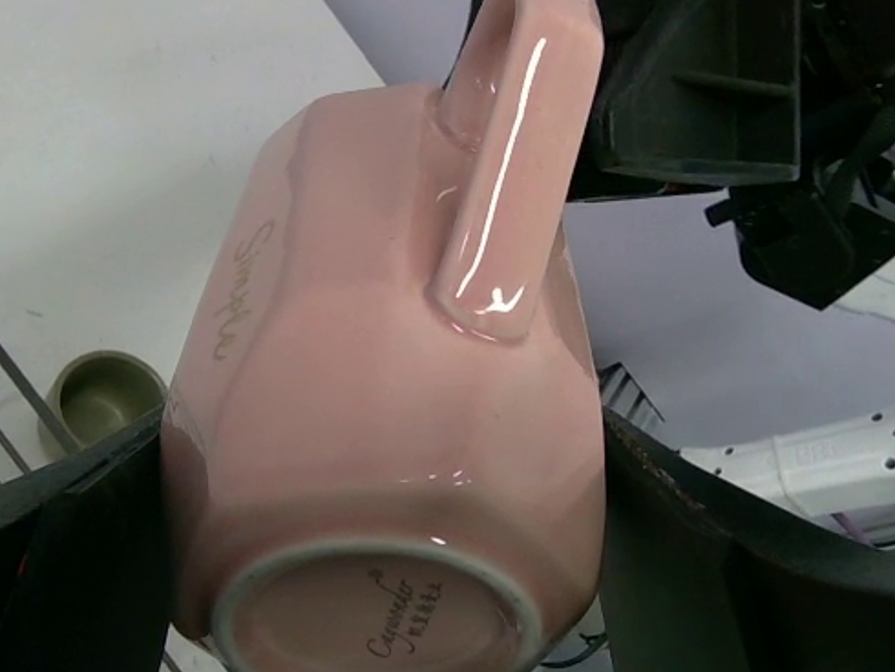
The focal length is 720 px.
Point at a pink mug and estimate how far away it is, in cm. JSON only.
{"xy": [384, 417], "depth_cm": 9.3}
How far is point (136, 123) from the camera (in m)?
0.563
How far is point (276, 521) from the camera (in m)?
0.090
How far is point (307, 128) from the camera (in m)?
0.137
